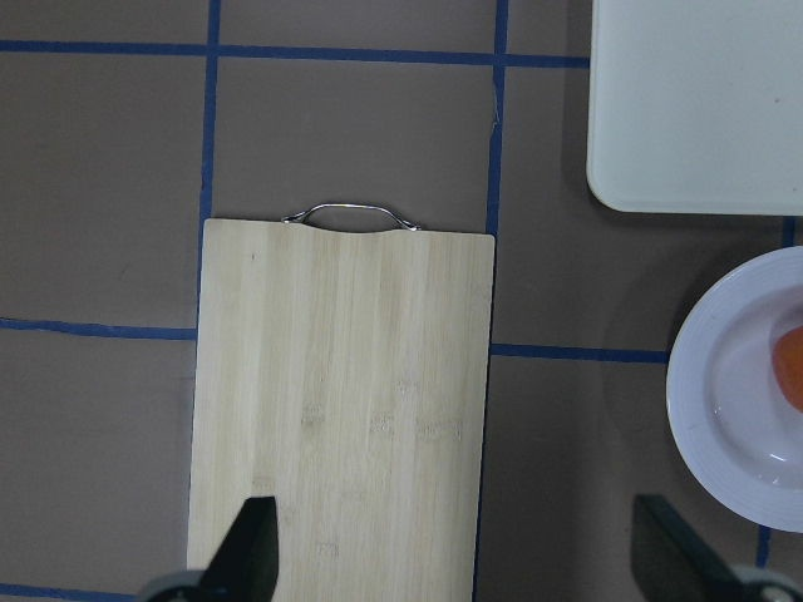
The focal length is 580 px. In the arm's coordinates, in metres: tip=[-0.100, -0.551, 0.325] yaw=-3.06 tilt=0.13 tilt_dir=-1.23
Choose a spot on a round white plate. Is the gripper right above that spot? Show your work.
Round white plate: at (737, 432)
Spot straight below the gripper: (437, 376)
Offset right in the picture ≈ 0.242 m
Offset up in the picture ≈ -0.049 m
Picture right, in the arm's axes = (cos(yaw), sin(yaw)) = (cos(-3.06), sin(-3.06)) = (-0.997, -0.082)
Picture up, in the arm's axes = (-sin(yaw), cos(yaw)) = (0.082, -0.997)
Move = offset right · picture right + offset up · picture up = 0.242 · (-0.997, -0.082) + (-0.049) · (0.082, -0.997) = (-0.245, 0.029) m
Target = tip + move = (-0.100, -0.551) + (-0.245, 0.029) = (-0.345, -0.522) m
Distance to move = √((-0.245)² + 0.029²) = 0.247 m
Lined up (within 0.02 m)? 0.247 ≥ 0.02, so no
